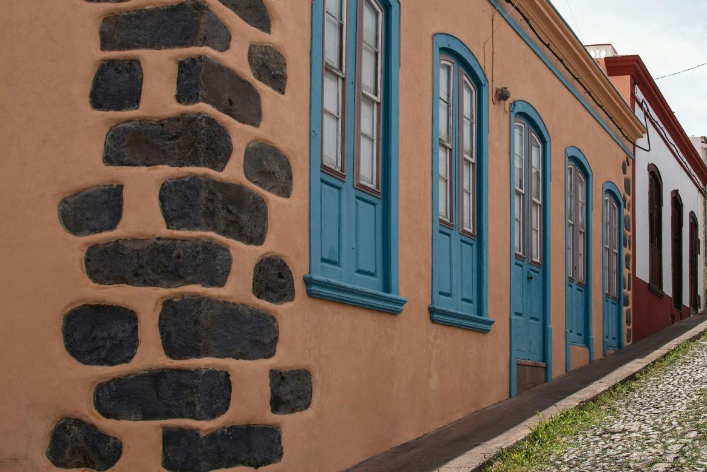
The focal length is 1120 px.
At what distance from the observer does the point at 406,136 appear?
27.4 feet

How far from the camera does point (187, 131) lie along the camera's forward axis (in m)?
5.47

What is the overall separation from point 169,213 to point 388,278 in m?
2.70

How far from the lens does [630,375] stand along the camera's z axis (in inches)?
469

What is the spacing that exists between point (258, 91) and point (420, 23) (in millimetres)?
3068

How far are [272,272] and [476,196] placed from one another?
4.41 metres

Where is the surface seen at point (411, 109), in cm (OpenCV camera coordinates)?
(44, -96, 846)

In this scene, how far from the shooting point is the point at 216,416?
548cm

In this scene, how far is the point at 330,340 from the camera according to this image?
6771 mm

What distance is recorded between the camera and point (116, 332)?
5.44 m

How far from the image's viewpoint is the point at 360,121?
25.1ft

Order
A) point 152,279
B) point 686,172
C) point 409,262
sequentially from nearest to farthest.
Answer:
1. point 152,279
2. point 409,262
3. point 686,172

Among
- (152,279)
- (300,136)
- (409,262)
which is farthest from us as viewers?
(409,262)

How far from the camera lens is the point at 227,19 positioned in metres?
5.71

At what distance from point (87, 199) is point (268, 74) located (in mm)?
1226

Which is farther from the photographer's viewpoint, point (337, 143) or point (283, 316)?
point (337, 143)

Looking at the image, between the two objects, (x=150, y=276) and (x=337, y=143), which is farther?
(x=337, y=143)

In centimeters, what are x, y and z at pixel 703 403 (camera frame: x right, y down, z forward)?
(303, 145, 971)

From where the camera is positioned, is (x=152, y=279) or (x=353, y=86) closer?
(x=152, y=279)

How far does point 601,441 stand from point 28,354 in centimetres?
436

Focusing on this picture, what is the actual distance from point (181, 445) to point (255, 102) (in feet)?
5.94

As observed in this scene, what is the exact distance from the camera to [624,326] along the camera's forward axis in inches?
669

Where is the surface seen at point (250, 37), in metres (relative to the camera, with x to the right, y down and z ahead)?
(-0.54, -1.05, 5.94)
